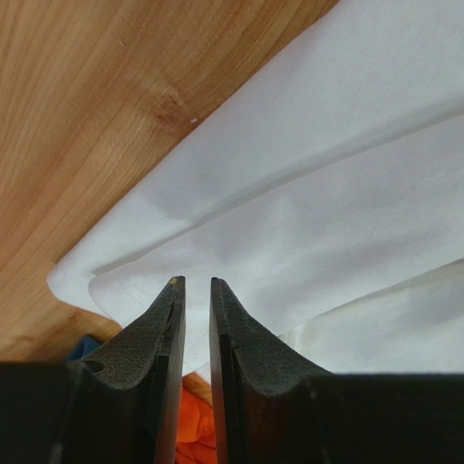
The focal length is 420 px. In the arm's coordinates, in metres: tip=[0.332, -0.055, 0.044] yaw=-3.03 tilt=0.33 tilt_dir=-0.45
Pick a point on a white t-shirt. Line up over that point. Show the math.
White t-shirt: pixel (381, 193)
Going straight down, the gripper lands at: (214, 247)
Offset right in the picture ~ 0.053 m
Offset up in the picture ~ 0.037 m
Picture right, in the arm's axes = (cos(yaw), sin(yaw)) = (cos(-3.03), sin(-3.03)) = (-0.994, -0.111)
Picture up, in the arm's axes = (-sin(yaw), cos(yaw)) = (0.111, -0.994)
Move = offset right * picture right + offset up * picture up = 0.053 * (-0.994, -0.111) + 0.037 * (0.111, -0.994) = (-0.049, -0.043) m
Target = tip + move = (0.332, -0.055) + (-0.049, -0.043) = (0.283, -0.098) m
Length of the move = sqrt((-0.049)**2 + (-0.043)**2) = 0.065 m
Lined up before the move (within 0.02 m)? 0.065 >= 0.02, so no
